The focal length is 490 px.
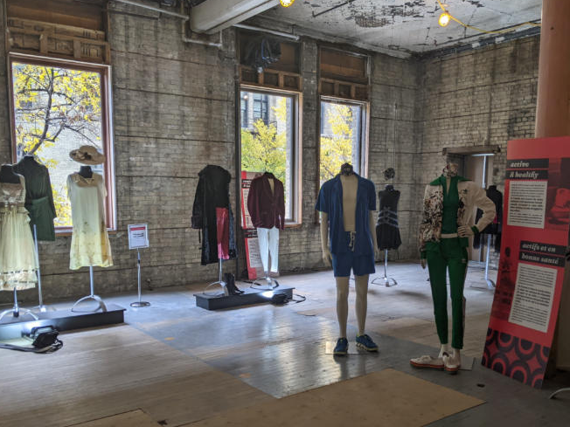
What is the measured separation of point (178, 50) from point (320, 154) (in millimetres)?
3191

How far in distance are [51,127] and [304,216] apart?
173 inches

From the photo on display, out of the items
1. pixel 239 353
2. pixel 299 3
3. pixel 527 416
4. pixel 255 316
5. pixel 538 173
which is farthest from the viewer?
pixel 299 3

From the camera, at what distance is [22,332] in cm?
501

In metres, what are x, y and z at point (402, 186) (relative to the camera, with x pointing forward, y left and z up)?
(10.40, -2.54, 0.59)

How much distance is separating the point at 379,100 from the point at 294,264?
385 cm

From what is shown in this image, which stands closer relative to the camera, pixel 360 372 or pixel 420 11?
pixel 360 372

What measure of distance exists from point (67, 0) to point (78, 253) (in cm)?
357

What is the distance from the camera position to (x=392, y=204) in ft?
25.2

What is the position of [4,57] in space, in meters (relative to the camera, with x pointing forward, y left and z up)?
(6.35, 3.56, 1.99)

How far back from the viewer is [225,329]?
5.30 metres

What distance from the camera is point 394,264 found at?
987 cm

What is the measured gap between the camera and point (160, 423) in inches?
121

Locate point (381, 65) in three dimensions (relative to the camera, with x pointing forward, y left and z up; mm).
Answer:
(9983, -1998, 3049)

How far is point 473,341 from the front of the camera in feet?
15.7

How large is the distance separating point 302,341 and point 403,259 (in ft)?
20.0

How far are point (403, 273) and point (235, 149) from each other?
3.72 metres

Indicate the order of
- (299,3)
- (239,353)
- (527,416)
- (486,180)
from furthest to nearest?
(486,180) > (299,3) > (239,353) > (527,416)

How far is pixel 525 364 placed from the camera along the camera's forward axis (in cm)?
365

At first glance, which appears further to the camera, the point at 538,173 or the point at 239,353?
the point at 239,353

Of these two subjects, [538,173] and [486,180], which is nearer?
[538,173]

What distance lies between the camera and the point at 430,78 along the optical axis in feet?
33.7

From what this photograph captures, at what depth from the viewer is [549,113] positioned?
153 inches
